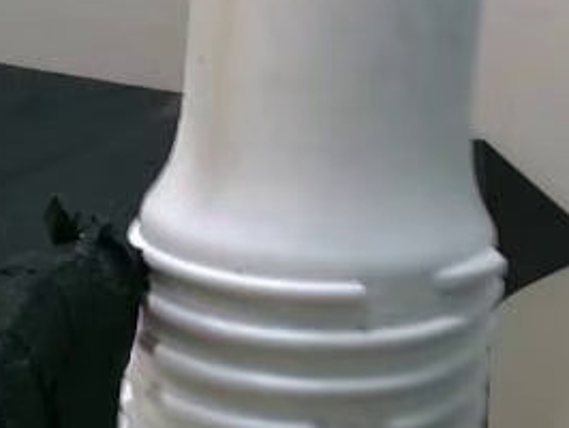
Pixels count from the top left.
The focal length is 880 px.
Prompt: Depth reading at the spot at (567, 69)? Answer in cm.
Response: Somewhere near 54.8 cm.

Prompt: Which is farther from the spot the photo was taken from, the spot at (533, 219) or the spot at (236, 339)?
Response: Farther: the spot at (533, 219)

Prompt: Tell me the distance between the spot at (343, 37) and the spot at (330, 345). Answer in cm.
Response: 3.3 cm or so.

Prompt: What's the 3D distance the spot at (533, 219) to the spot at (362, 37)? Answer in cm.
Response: About 52.2 cm apart.

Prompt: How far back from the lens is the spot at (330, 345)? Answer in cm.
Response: That's 9.5 cm.

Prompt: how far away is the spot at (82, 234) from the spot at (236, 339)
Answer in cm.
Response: They're about 2.0 cm apart.

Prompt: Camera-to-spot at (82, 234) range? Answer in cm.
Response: It's about 9.2 cm away.

